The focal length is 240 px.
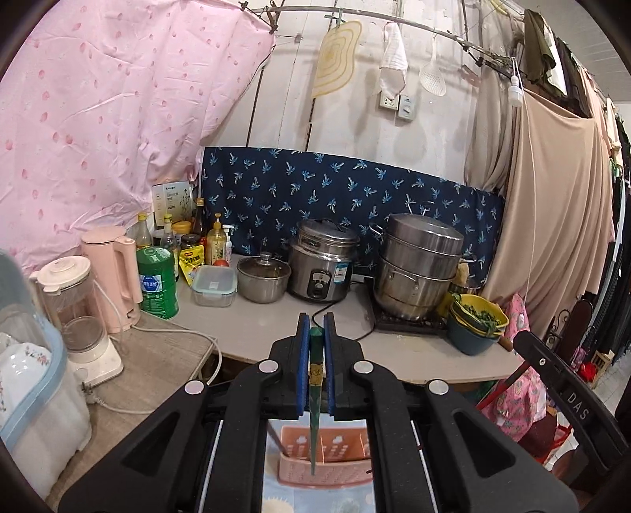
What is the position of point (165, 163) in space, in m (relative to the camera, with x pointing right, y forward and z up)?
(-0.576, 0.745, 0.353)

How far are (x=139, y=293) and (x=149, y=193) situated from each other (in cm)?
50.2

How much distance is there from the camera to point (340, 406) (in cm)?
6.4

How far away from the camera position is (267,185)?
3.322 feet

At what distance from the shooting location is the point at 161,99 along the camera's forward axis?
22.98 inches

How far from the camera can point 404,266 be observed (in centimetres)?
71.4

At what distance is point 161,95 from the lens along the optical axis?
1.885 feet

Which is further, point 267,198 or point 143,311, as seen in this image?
point 267,198

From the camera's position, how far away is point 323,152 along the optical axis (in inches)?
41.30

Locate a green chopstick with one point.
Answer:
(314, 414)

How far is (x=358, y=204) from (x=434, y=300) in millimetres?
504

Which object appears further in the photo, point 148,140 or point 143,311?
point 148,140

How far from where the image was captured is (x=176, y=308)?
63.2 centimetres

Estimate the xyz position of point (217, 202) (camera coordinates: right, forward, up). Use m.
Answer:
(-0.467, 1.056, 0.253)

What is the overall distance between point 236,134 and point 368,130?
63.2cm

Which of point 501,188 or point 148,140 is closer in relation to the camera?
point 148,140

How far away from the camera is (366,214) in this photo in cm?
101.8

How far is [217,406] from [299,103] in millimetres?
1193
